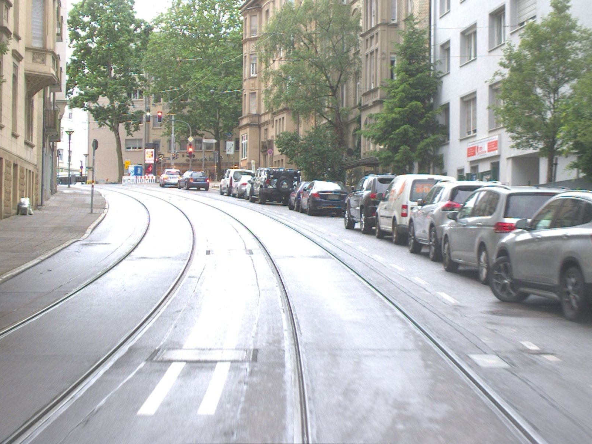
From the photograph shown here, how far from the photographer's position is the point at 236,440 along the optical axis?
784 centimetres

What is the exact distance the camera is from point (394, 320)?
14.9 m

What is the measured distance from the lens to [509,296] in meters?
18.1

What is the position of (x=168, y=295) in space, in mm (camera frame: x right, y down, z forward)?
(-1811, 1042, 18026)

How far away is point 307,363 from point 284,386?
1354 mm

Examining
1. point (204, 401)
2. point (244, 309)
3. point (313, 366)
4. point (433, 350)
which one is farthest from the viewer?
point (244, 309)

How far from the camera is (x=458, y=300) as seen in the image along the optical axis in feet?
58.8

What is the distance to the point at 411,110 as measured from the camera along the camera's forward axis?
59.3 metres

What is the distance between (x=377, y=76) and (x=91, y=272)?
2015 inches

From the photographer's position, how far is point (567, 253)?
52.3ft

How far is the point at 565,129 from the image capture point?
34.7 m

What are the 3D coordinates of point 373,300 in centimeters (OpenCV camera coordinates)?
(107, 107, 1746)

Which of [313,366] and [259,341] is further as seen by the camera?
[259,341]

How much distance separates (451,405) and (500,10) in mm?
44155

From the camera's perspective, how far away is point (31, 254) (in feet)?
88.2

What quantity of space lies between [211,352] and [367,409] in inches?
123

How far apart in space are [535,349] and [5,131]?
30249 millimetres

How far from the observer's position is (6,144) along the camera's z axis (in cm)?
4064

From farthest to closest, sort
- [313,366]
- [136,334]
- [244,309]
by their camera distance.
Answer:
[244,309]
[136,334]
[313,366]

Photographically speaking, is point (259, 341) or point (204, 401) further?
point (259, 341)

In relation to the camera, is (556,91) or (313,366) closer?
(313,366)

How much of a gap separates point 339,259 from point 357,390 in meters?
16.1

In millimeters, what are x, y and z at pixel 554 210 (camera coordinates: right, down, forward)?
(3479, -151, 17119)
